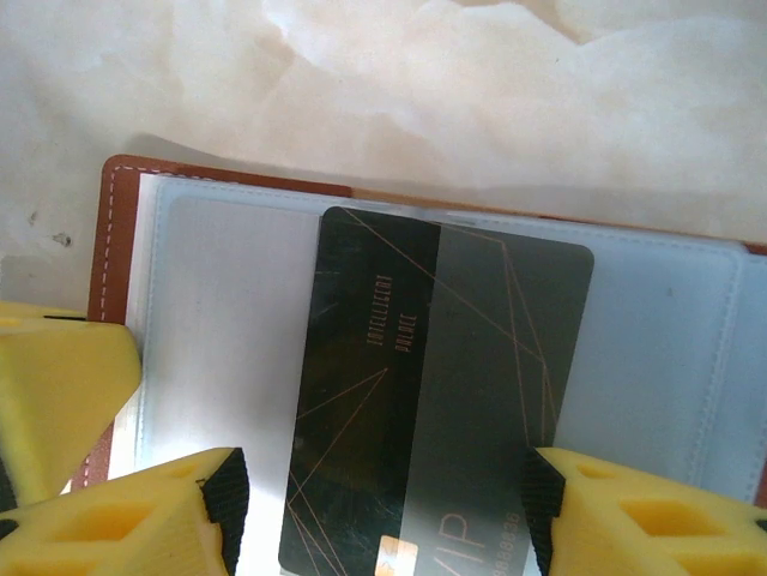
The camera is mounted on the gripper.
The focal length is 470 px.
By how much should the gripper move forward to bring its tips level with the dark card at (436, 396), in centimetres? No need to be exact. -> 1 cm
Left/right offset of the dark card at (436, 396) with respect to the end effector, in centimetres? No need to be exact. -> right: 1 cm
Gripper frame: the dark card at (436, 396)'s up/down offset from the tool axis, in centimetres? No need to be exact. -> up: 1 cm
